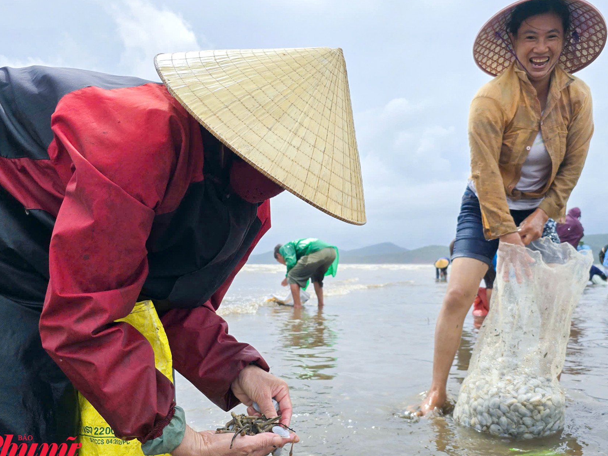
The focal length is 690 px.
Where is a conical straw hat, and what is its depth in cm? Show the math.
Position in the image: (278, 117)
Endpoints: (161, 54), (363, 196)
Size in the image = sqrt((363 - 161)^2 + (196 - 54)^2) = 247 px
Actual size: about 40.2 cm
Depth = focal length * actual size / size in the image = 690 * 40.2 / 247 = 112.3 cm
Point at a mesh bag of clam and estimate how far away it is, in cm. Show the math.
Position in the image: (524, 343)
Endpoints: (499, 435), (551, 242)
Size in the image = sqrt((551 - 499)^2 + (435 - 242)^2) = 200 px
Actual size: about 53.7 cm
Depth = focal length * actual size / size in the image = 690 * 53.7 / 200 = 185.3 cm
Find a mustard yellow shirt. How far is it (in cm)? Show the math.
Position in the image: (515, 138)
Endpoints: (487, 237), (557, 66)
Size in the image = sqrt((557 - 487)^2 + (237 - 66)^2) = 185 px
Actual size: about 53.7 cm
Depth = focal length * actual size / size in the image = 690 * 53.7 / 185 = 200.3 cm
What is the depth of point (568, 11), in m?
2.05
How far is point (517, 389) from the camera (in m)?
1.78
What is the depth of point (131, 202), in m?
1.01
